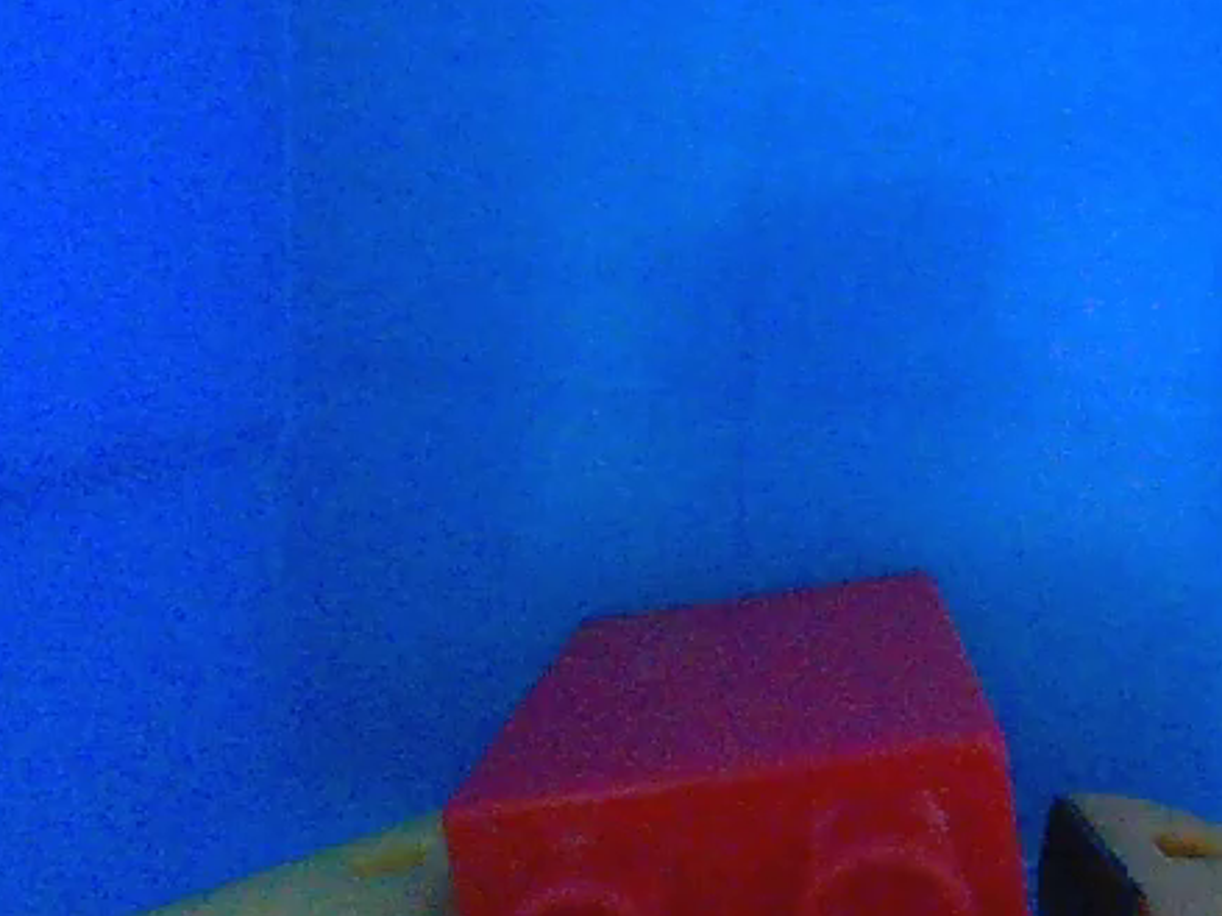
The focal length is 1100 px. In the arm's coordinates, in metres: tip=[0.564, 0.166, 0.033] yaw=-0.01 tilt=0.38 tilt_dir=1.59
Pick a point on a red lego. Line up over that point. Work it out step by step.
Red lego: at (741, 892)
Spot straight below the gripper: (786, 859)
Error right in the image ≈ -0.003 m
Error up in the image ≈ 0.012 m (as if seen from straight overhead; perspective puts the point's pixel below the landing spot)
Image right, in the arm's axes = (cos(yaw), sin(yaw)) = (cos(-0.01), sin(-0.01)) = (1.000, -0.010)
Image up, in the arm's axes = (-sin(yaw), cos(yaw)) = (0.010, 1.000)
Move = error right × image right + error up × image up = -0.003 × (1.000, -0.010) + 0.012 × (0.010, 1.000) = (-0.003, 0.012) m
Goal = tip + move = (0.564, 0.166) + (-0.003, 0.012) = (0.561, 0.178) m
Length of the move = √((-0.003)² + 0.012²) = 0.012 m
Lined up before moving (within 0.02 m)? 0.012 < 0.02, so yes
